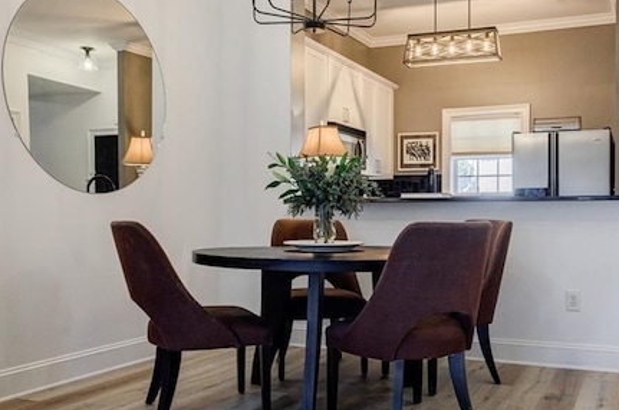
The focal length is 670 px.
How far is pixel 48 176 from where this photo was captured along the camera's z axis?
3.36m

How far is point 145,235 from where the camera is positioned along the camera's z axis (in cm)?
256

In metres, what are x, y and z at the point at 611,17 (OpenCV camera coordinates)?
(2.85, -1.77, 6.17)

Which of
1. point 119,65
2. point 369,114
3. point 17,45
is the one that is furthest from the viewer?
point 369,114

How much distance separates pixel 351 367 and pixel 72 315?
4.92 feet

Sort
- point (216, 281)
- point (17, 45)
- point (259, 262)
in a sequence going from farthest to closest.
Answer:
point (216, 281), point (17, 45), point (259, 262)

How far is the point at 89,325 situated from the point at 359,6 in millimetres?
3854

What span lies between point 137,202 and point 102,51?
2.74ft

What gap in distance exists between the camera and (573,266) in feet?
11.9

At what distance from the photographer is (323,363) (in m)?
3.88

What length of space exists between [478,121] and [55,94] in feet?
15.0

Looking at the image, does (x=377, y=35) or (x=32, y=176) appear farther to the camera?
(x=377, y=35)

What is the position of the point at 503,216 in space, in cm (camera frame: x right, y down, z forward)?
(113, 7, 382)

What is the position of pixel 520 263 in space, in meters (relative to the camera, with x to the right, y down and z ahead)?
(1.23, 0.34, 3.77)

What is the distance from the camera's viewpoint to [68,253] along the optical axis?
3475 mm

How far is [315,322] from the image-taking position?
2.61 metres

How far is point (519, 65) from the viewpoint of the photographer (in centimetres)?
663

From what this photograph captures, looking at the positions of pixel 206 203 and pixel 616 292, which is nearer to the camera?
pixel 616 292

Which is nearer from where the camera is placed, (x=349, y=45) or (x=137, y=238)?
(x=137, y=238)

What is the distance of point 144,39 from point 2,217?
139cm

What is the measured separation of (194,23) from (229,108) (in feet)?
1.87

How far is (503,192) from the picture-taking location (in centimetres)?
681

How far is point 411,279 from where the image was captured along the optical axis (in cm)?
234
